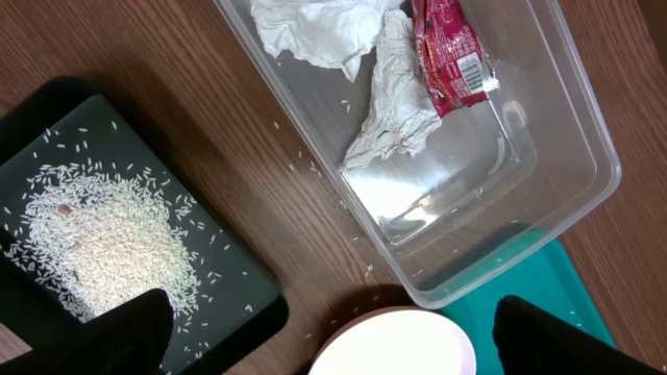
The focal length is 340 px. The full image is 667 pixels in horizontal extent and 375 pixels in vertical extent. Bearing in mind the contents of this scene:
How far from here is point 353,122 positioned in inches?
12.32

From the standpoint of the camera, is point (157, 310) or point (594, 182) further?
point (594, 182)

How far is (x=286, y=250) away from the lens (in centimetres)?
33.5

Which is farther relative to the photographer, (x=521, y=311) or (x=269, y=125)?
(x=269, y=125)

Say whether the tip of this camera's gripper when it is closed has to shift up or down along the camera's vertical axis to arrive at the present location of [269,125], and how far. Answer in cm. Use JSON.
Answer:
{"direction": "up", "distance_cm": 9.1}

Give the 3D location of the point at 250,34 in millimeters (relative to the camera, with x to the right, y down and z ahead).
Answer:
(-72, -132, 289)

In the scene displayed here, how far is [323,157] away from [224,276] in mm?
150

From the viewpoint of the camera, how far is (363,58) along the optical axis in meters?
0.300

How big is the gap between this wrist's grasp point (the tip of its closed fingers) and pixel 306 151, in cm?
23.6

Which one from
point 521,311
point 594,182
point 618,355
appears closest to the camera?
point 618,355

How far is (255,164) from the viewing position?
1.032ft

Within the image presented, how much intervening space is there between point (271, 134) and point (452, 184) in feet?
0.610

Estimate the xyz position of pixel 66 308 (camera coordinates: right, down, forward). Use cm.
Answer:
(-25.1, 11.3, 31.3)

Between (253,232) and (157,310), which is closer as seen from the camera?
(157,310)

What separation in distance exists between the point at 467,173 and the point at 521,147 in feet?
0.198

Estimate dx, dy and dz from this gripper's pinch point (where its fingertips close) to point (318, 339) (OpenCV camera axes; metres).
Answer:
(-0.016, 0.126, 0.263)

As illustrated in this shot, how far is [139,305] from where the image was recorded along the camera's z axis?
8.1 centimetres

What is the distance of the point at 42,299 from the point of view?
307mm

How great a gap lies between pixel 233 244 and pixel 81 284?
143mm

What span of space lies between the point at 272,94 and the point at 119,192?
162 mm

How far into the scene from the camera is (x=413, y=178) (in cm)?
33.6

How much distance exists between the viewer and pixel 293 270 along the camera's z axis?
1.114ft

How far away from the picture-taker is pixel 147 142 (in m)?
0.298

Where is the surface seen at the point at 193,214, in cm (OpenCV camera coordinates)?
(-13.1, 2.4, 31.3)

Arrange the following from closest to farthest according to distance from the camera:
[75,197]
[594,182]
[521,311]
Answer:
[521,311]
[594,182]
[75,197]

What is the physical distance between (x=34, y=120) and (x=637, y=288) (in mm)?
645

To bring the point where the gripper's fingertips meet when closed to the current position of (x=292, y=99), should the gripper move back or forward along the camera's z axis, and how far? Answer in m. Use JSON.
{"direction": "forward", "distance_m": 0.206}
